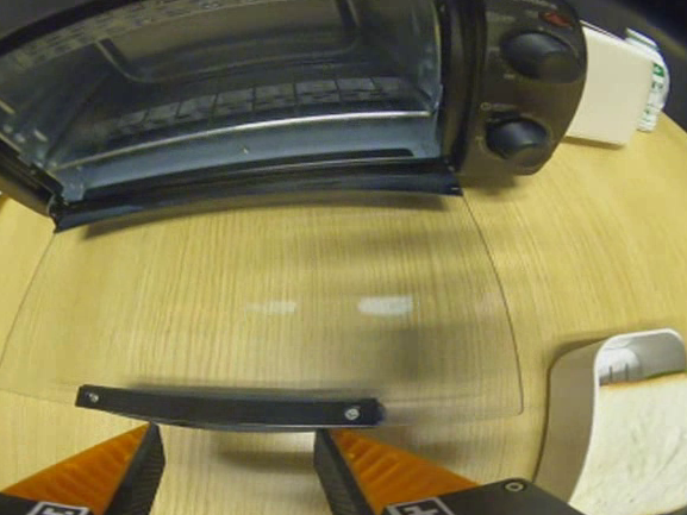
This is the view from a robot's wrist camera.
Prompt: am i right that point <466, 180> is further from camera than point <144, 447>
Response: yes

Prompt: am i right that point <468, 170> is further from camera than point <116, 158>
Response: no

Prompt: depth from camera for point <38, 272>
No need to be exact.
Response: 260 mm

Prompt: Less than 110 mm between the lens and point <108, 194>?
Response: no

